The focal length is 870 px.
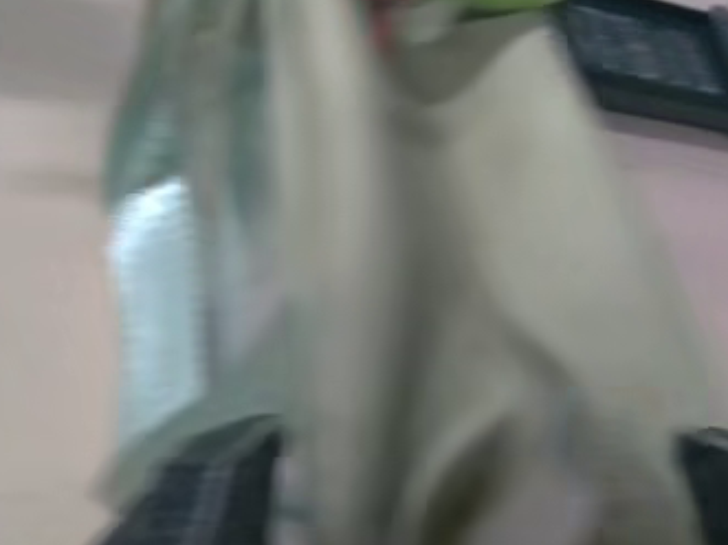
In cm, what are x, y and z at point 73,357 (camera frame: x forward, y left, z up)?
(28.3, 9.2, -2.8)

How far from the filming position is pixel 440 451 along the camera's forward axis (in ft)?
0.331

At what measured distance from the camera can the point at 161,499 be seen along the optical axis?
7.6 centimetres

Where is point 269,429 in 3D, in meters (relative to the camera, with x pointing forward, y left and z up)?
(0.096, 0.010, -0.018)

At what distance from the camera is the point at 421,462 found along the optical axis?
10.2cm

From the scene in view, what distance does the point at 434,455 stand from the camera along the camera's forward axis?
0.101 m

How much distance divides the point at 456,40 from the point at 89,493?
17.5 centimetres

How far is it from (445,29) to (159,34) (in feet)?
0.304

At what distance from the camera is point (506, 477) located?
102 mm

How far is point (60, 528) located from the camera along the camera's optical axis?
247 millimetres

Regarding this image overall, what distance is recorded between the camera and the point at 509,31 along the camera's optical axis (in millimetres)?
160

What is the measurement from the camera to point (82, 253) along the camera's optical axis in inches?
12.21

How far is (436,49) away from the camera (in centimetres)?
15.7

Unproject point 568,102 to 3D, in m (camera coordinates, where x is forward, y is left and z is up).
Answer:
(0.149, -0.035, 0.029)
